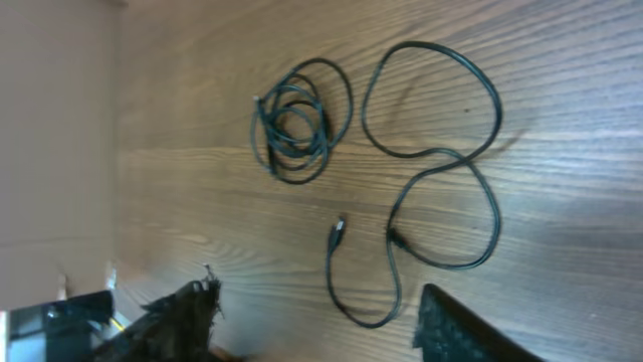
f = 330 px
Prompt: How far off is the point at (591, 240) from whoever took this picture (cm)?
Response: The point at (591, 240) sits about 24.8 cm away.

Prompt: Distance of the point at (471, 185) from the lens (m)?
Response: Roughly 0.303 m.

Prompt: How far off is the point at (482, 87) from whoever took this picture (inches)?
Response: 11.7 in or so.

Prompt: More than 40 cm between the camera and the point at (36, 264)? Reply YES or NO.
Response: YES

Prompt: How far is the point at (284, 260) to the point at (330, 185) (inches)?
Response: Estimated: 5.3 in.

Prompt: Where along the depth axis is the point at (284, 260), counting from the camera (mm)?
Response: About 460 mm from the camera.

